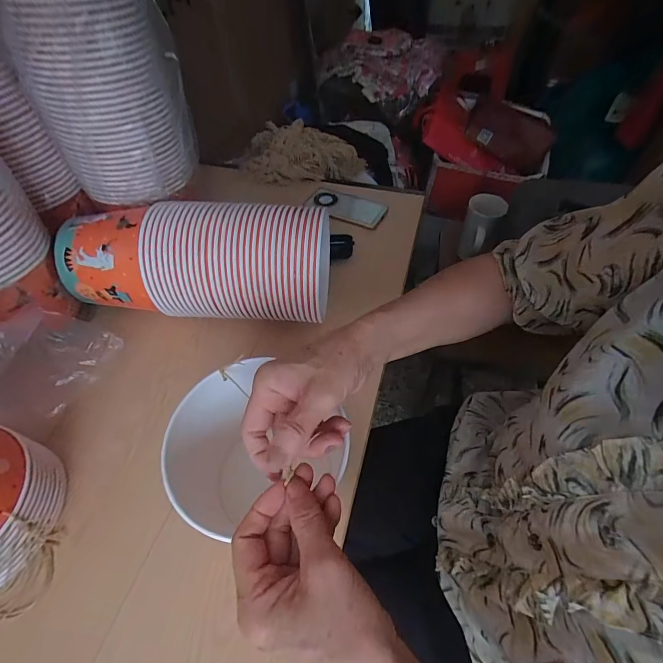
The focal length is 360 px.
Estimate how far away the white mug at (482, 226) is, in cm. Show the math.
Endpoints: (487, 193), (471, 257)
Actual size ≈ 14.9 cm
Size in the image = √((487 - 471)² + (257 - 193)²) = 66 px
Distance = focal length × actual size / size in the image = 360 × 14.9 / 66 = 81.3 cm
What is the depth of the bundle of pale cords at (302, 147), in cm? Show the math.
Endpoints: (239, 164), (365, 162)
Actual size ≈ 28.7 cm
Size in the image = √((365 - 239)² + (164 - 162)²) = 126 px
Distance = focal length × actual size / size in the image = 360 × 28.7 / 126 = 82.0 cm
